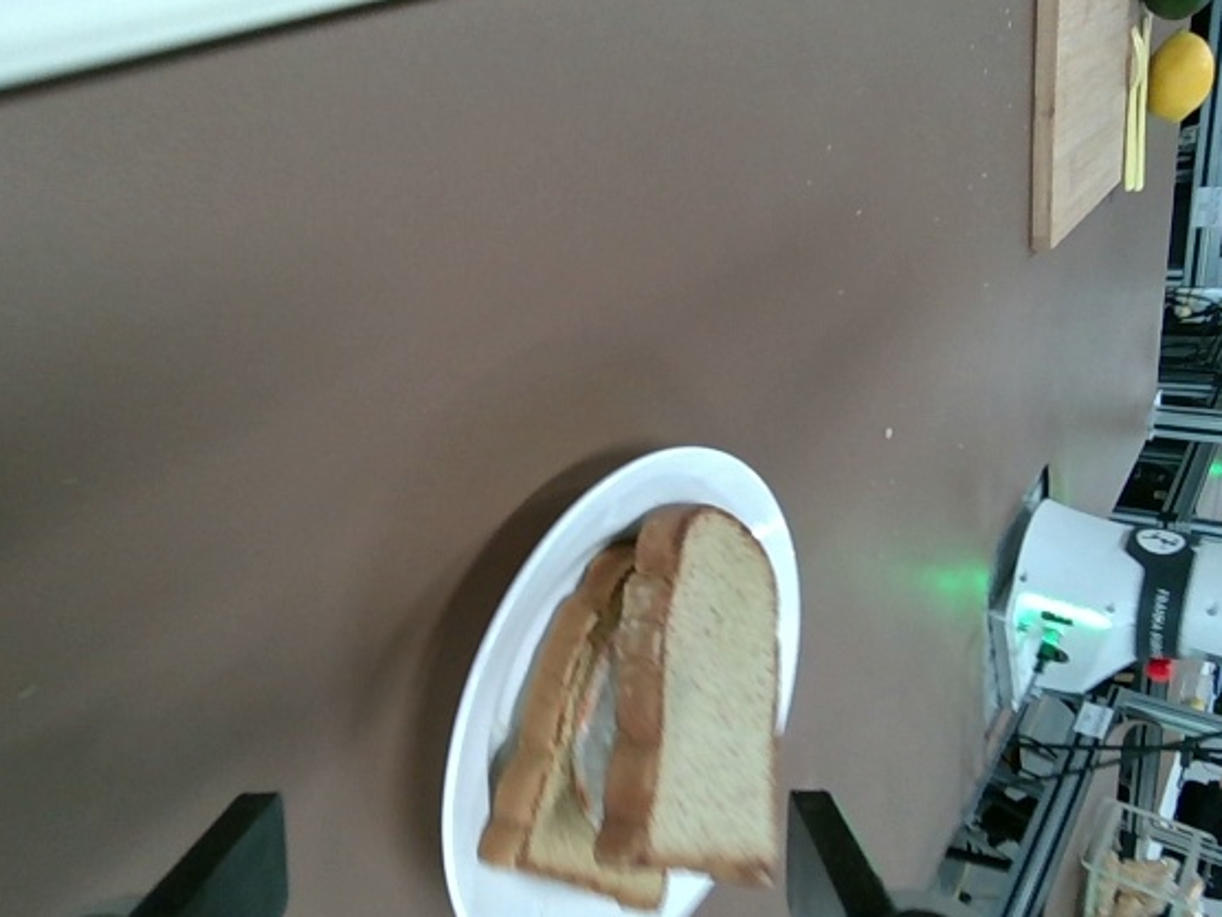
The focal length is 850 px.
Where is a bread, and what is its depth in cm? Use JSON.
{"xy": [689, 786], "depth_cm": 30.6}
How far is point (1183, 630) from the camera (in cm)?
75.1
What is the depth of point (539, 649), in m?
0.313
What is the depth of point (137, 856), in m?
0.224
